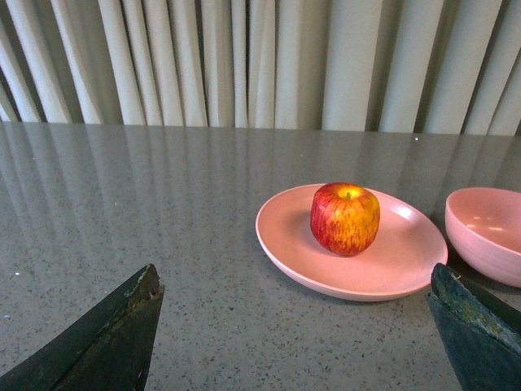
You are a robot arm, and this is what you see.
Please report the distance between the lens and the apple located at (346, 218). -> 30.4 cm
Is the apple located at (346, 218) more than 5 cm in width? -> yes
how far the apple located at (346, 218) from the plate located at (281, 257) -> 7.4 cm
How far is the plate located at (281, 257) from where the picture was taken? -> 32.4 cm
